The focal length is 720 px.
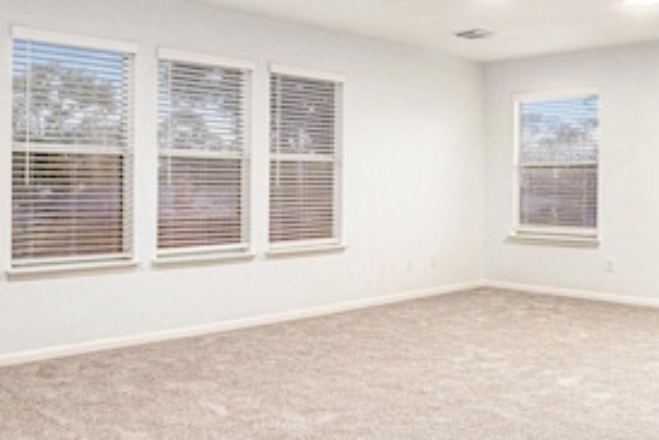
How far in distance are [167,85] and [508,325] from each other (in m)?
3.43

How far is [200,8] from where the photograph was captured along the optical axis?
5.53 meters

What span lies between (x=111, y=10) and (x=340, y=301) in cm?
337

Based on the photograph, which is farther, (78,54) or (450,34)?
(450,34)

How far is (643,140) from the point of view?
7.54 meters

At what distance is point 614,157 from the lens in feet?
25.3

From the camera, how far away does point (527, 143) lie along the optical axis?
840 cm

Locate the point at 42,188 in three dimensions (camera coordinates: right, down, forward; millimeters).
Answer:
(-1957, -212, 4660)

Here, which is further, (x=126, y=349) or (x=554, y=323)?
(x=554, y=323)

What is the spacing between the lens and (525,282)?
8.41m

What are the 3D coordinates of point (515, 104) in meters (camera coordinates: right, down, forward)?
(2.02, -1.30, 8.41)

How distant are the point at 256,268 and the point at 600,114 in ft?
13.2

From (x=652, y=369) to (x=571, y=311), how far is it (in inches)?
82.6

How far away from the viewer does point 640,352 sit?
5.49m

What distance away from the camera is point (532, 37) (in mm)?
7084

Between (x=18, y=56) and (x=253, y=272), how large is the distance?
8.47 feet

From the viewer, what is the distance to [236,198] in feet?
19.6

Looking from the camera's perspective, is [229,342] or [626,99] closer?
[229,342]

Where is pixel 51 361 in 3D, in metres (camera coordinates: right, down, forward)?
(-1.84, 0.94, 4.58)

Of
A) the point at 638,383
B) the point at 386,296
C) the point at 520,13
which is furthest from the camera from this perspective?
the point at 386,296

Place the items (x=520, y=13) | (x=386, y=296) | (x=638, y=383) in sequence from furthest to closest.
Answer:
(x=386, y=296), (x=520, y=13), (x=638, y=383)

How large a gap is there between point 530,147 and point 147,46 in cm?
479

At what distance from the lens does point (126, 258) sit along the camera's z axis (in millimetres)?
5118
